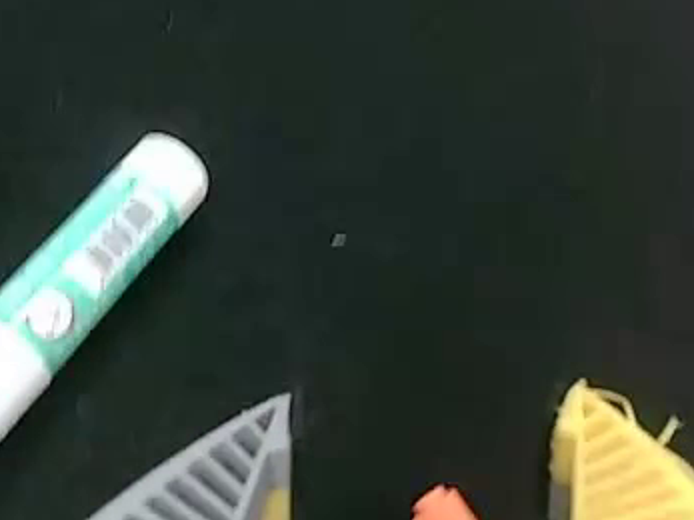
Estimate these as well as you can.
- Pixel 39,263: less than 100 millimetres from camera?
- no
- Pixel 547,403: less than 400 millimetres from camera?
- yes
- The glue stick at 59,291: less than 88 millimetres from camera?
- no
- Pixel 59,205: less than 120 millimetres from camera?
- no
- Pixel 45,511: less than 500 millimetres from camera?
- yes
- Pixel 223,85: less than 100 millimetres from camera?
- no
